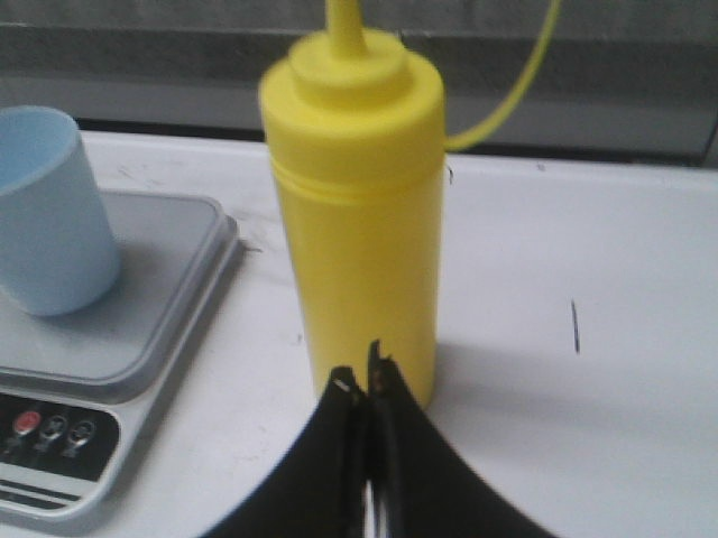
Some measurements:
Q: How far away from the viewer does the point at (478,444) sit, in centimetres? Leave out the unit.
A: 26.5
Q: the depth at the point at (700,385), in centimetres? Leave out the unit.
A: 28.4
Q: Which of the point at (276,110) and the point at (468,247) is at the front, depth-wise?
A: point at (276,110)
Q: how far between the point at (468,247) and the point at (276,110)
(Unit: centimetres) Leave out the unit.
A: 22.7
Q: Camera distance of the point at (224,457), in centimetres? Leave out the unit.
A: 26.5
Q: Could you estimate how far the point at (257,510) is from the camera, in centimetres? Leave out the unit.
A: 6.6
Q: i need the depth for the point at (697,161)
(Unit: centimetres) Leave out the unit.
A: 42.5
Q: For the log: distance between the point at (697,161) and the point at (478,444), in centimetres? Leave out the unit.
A: 30.4
